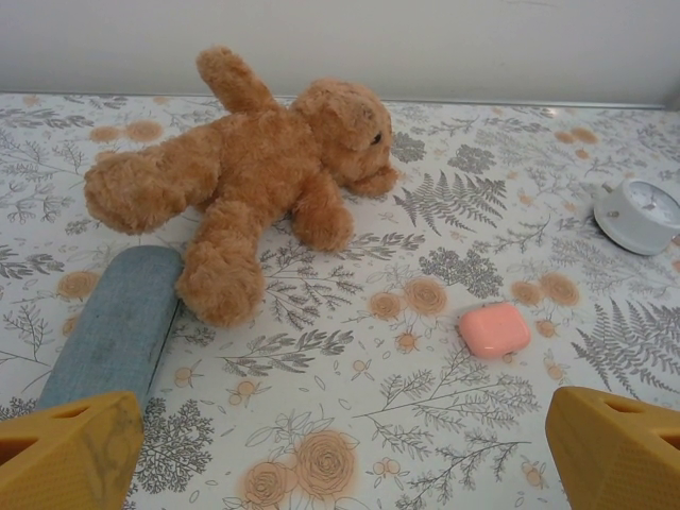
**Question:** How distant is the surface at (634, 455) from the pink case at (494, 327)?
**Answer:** 305 mm.

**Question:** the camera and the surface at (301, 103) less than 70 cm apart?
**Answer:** Yes.

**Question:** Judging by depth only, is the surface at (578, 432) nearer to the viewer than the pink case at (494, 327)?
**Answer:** Yes.

